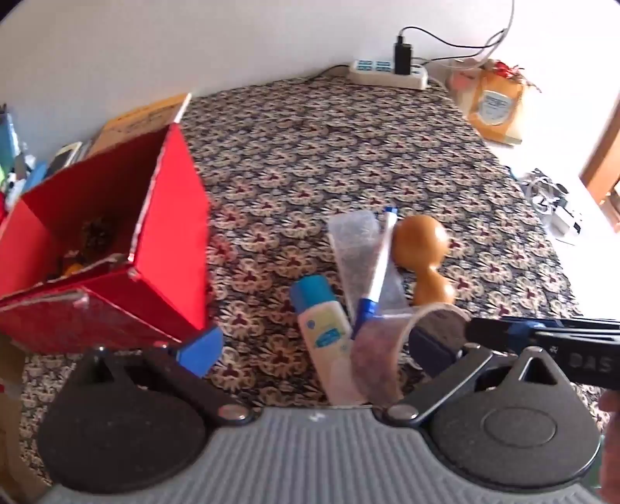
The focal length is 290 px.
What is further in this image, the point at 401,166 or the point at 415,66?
the point at 415,66

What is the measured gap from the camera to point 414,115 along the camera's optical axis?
0.458 m

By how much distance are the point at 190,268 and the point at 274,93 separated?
1.489ft

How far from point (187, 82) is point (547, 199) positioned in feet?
2.847

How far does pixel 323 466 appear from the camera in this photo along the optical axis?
45 millimetres

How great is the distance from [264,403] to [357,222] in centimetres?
20.3

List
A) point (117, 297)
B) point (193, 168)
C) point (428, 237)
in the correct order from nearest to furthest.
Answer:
point (117, 297)
point (428, 237)
point (193, 168)

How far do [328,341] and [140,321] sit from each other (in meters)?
0.163

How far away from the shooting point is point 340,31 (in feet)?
1.630

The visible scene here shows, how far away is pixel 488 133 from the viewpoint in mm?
590

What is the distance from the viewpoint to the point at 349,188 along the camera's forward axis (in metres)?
0.360

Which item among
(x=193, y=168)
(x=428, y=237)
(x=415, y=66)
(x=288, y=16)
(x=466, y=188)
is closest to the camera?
(x=428, y=237)

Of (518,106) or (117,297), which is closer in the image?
(117,297)

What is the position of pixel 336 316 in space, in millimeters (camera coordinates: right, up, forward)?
(15, -50, 246)

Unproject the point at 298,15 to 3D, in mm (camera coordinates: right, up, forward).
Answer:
(-46, 521, 454)

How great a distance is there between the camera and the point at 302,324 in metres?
0.249

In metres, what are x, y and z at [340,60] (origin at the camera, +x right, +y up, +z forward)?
(0.049, 0.461, 0.559)

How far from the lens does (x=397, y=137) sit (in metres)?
0.411

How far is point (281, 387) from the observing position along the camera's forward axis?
0.770 ft

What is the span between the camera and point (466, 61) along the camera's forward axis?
0.496m

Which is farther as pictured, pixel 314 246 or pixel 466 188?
pixel 466 188

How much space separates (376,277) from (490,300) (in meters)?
0.136

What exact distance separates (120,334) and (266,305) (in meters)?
0.153
